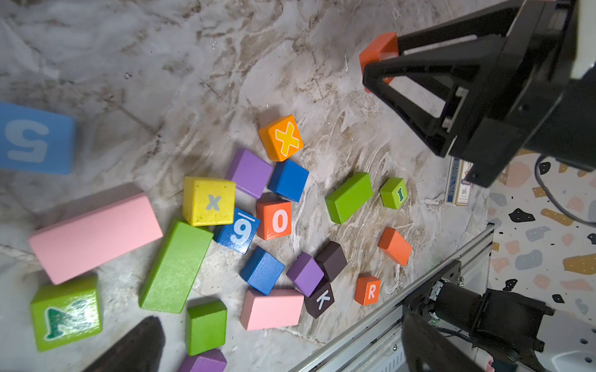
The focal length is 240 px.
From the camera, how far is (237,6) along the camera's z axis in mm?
188

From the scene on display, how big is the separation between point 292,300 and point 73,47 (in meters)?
0.244

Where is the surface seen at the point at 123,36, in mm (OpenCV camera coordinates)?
(-110, -88, 146)

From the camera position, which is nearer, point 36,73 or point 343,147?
point 36,73

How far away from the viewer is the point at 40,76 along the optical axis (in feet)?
0.411

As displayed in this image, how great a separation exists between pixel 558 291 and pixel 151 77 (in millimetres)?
867

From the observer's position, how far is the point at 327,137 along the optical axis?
262mm

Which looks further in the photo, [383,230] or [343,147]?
[383,230]

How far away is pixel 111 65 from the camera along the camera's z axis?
0.472 feet

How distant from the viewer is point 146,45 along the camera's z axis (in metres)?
0.154

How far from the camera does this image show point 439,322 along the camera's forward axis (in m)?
0.480

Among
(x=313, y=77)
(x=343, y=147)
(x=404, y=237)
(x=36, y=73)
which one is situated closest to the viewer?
(x=36, y=73)

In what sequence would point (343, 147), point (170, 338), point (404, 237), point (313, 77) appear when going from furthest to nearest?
point (404, 237) > point (343, 147) > point (313, 77) > point (170, 338)

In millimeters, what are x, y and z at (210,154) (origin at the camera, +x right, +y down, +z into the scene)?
(-70, -23, 187)

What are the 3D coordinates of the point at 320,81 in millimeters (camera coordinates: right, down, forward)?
(21, -98, 246)

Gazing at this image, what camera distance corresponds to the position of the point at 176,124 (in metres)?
0.170

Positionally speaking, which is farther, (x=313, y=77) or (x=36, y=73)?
(x=313, y=77)

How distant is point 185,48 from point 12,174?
124 millimetres

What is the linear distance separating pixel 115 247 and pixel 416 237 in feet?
1.340

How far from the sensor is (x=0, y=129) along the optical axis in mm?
109

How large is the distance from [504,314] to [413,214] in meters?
0.182

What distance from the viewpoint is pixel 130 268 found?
0.162m

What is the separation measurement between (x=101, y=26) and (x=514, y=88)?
0.232 meters
